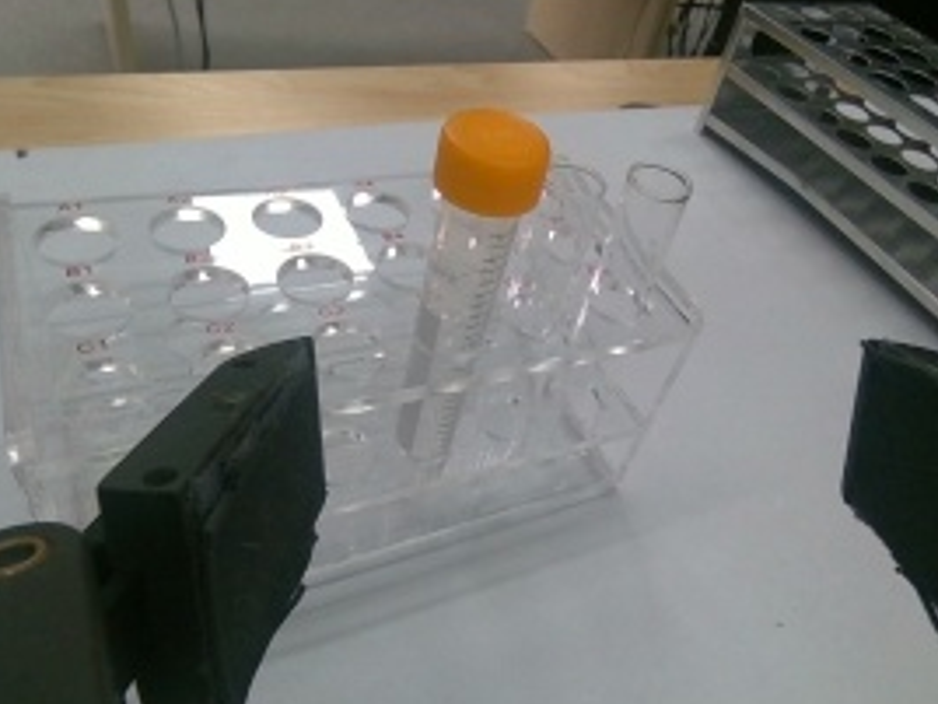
> Tell me how wide the orange cap seen at [495, 141] is. Measure in centimetres.
2.0
> What distance separates the metal tube rack seen at [908, 190] from the orange cap seen at [495, 141], in centimetres?
27.9
> I'm trying to figure out if the orange cap seen at [495, 141] or the metal tube rack seen at [908, 190] is closer to the camera. Which?
orange cap
